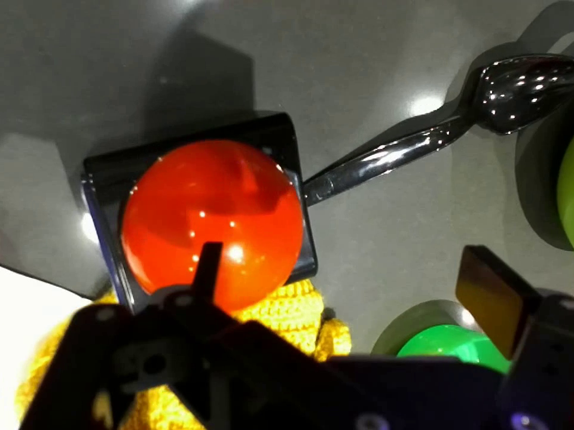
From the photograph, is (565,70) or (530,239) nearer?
(565,70)

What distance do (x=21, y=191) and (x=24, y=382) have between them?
0.130m

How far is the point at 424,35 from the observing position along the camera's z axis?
1.072 ft

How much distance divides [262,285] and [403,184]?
17.9cm

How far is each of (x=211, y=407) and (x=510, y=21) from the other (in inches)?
14.45

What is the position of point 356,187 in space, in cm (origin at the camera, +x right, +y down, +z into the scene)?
(5.3, -2.1, 34.0)

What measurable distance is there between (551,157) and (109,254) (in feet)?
1.216

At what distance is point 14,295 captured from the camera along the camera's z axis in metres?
0.275

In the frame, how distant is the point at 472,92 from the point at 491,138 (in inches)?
1.75

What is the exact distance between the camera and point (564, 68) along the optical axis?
322 millimetres

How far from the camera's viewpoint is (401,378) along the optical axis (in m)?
0.092

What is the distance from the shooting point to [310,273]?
0.280m

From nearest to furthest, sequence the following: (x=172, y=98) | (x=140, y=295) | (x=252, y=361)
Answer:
(x=252, y=361), (x=140, y=295), (x=172, y=98)

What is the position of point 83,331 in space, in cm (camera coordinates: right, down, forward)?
(-4.7, 2.7, 9.8)

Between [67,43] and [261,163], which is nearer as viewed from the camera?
[261,163]

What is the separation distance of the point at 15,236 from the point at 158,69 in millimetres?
139

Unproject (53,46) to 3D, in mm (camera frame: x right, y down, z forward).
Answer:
(-137, -99, 250)

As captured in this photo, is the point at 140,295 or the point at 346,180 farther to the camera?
the point at 346,180

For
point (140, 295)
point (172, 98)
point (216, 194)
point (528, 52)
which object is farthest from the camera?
point (528, 52)

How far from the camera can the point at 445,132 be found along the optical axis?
1.096ft

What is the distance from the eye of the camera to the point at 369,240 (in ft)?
1.170

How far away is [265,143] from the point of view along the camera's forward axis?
243 millimetres

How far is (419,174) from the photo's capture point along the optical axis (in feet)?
1.165
